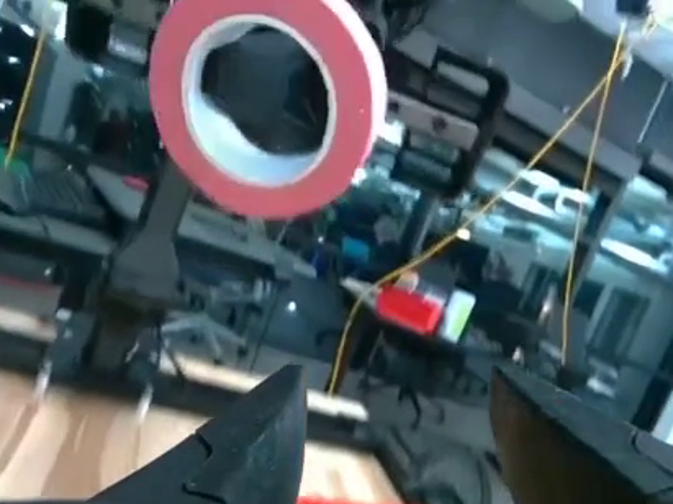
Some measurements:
Q: Looking through the gripper camera, what's the vertical distance between the gripper's aim line and the roll at x=267, y=105?
1. 2.1 inches down
2. 2.1 inches up
A: 2.
Q: Would you say the roll at x=267, y=105 is left or right of the gripper?
1. left
2. right
A: 1.
